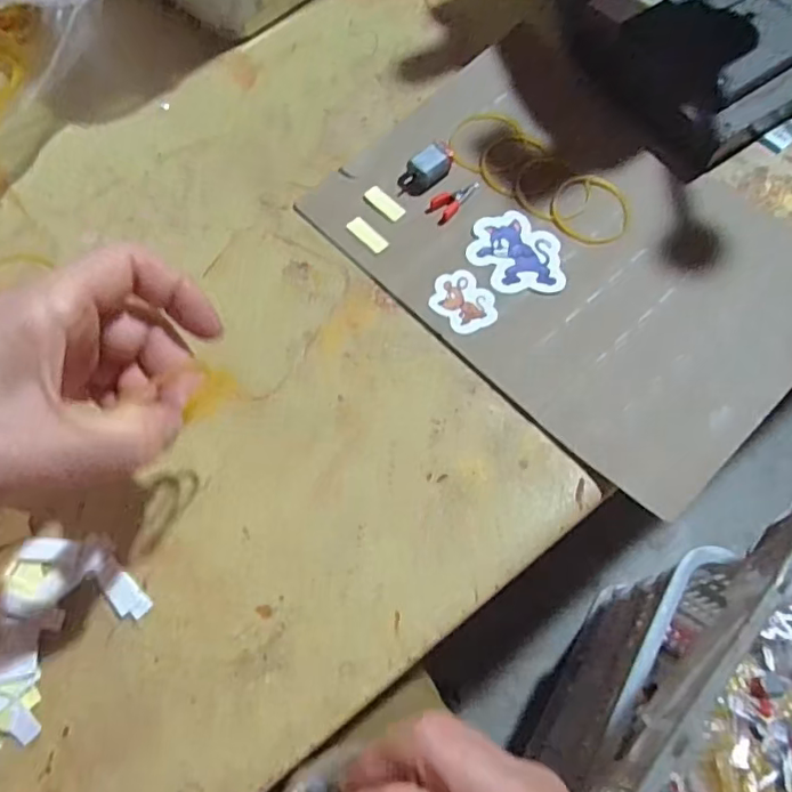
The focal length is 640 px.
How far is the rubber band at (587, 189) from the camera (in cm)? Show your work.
Opposite edges: (548, 210), (629, 210)
Real size ~ 5.0 cm
Apparent size = 629 - 548 = 81 px
Distance = focal length * real size / apparent size = 640 * 5.0 / 81 = 39.5 cm
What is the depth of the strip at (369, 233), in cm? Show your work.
Opposite edges: (351, 220), (384, 251)
Real size ~ 2.8 cm
Apparent size = sqrt((384 - 351)**2 + (251 - 220)**2) = 45 px
Distance = focal length * real size / apparent size = 640 * 2.8 / 45 = 39.8 cm
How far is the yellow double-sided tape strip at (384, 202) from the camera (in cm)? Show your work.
Opposite edges: (367, 190), (400, 218)
Real size ~ 2.8 cm
Apparent size = sqrt((400 - 367)**2 + (218 - 190)**2) = 43 px
Distance = focal length * real size / apparent size = 640 * 2.8 / 43 = 41.7 cm
